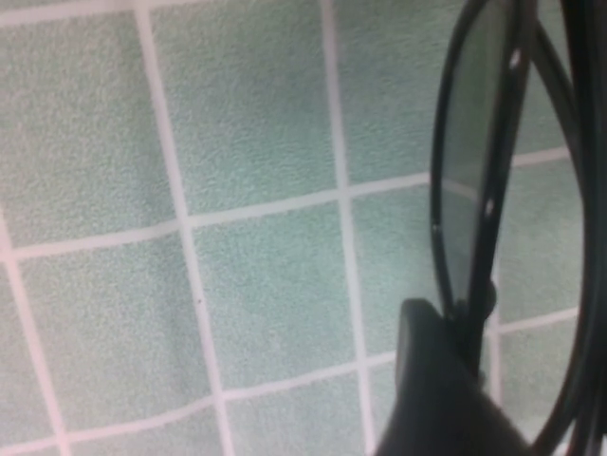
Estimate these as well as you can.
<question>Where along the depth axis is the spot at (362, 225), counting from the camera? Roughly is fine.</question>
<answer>Roughly 15 cm.</answer>
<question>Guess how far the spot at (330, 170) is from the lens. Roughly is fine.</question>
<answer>Roughly 14 cm.</answer>
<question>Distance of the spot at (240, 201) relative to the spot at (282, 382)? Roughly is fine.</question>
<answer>Roughly 5 cm.</answer>
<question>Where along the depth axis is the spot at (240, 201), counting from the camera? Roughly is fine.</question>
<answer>Roughly 14 cm.</answer>
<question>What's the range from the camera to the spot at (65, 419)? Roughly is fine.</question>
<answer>Roughly 15 cm.</answer>
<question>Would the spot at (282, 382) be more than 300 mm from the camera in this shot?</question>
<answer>No.</answer>
